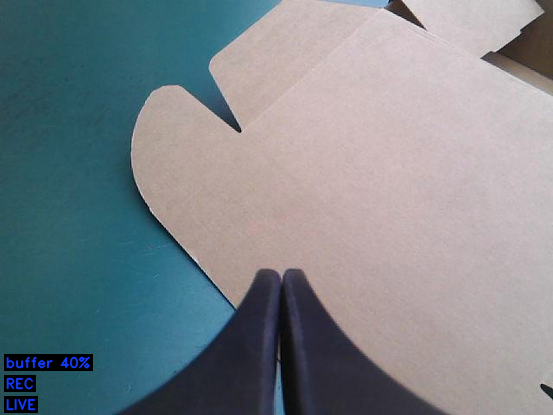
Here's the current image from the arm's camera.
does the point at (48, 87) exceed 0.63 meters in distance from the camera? Nope.
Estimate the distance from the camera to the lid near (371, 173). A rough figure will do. 0.34 meters.
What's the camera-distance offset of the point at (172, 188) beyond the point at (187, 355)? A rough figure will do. 0.08 meters.
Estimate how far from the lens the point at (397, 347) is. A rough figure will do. 0.28 meters.
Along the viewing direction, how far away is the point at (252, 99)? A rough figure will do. 0.40 meters.
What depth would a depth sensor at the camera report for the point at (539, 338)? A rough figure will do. 0.27 meters.
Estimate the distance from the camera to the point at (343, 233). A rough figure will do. 0.32 meters.
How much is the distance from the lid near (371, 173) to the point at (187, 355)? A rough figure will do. 0.19 meters.
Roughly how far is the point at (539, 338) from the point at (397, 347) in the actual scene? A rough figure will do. 0.09 meters.
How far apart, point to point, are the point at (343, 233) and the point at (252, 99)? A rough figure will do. 0.15 meters.
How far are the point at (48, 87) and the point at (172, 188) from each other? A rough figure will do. 0.19 meters.
